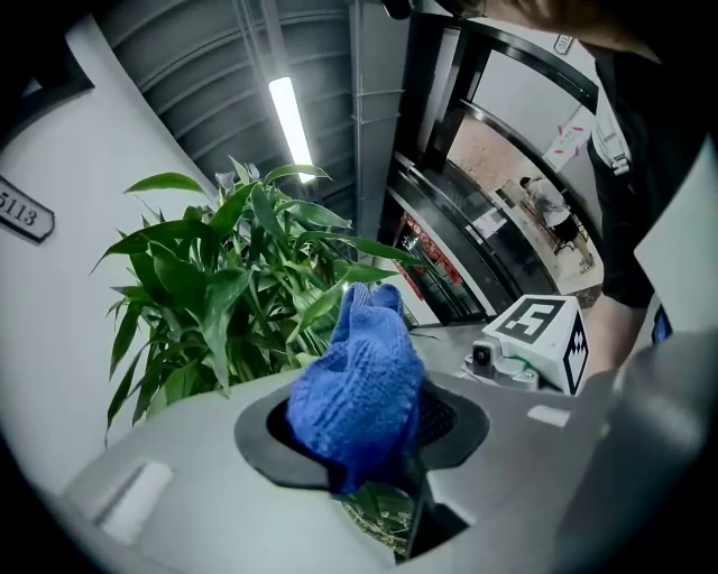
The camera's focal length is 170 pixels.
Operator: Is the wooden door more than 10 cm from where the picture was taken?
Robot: I can't see the wooden door here.
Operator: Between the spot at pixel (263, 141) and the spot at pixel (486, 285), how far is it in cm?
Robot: That's roughly 321 cm.
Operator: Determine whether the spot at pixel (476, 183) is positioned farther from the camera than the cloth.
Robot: yes
